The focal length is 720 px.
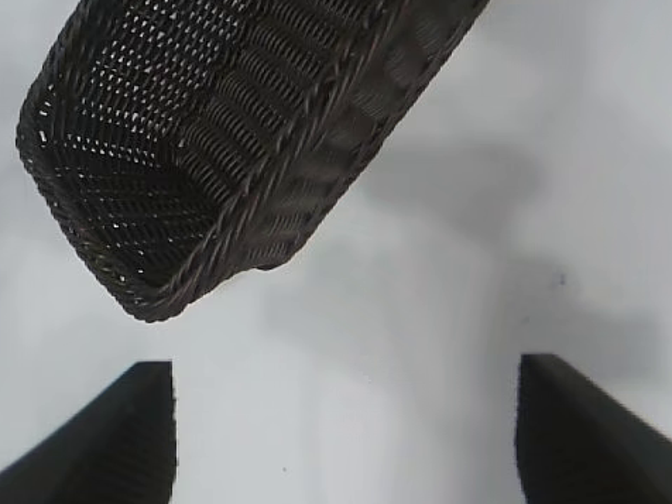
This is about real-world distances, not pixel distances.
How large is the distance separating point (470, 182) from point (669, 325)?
11.1cm

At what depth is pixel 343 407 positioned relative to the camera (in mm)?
367

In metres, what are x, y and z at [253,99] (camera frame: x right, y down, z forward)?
(-0.049, -0.091, 0.429)

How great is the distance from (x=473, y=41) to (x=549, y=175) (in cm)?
8.7

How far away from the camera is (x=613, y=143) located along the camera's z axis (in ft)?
1.057

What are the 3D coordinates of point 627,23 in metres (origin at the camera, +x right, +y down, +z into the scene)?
(0.133, -0.105, 0.331)

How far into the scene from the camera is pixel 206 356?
1.393 ft

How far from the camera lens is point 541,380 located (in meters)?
0.107

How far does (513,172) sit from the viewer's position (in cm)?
34.4

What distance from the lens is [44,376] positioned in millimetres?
524

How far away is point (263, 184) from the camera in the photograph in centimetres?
30.0

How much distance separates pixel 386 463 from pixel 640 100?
0.202m

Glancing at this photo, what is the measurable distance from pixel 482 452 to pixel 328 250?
0.131 meters

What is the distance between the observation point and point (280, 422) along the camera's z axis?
389mm

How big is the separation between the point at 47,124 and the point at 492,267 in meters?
0.257

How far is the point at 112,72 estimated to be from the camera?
417mm

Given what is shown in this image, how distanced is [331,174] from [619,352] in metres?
0.149

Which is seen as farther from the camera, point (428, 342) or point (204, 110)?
point (204, 110)

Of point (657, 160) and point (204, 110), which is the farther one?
point (204, 110)

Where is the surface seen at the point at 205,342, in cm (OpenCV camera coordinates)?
(-7.7, 5.3, 42.7)
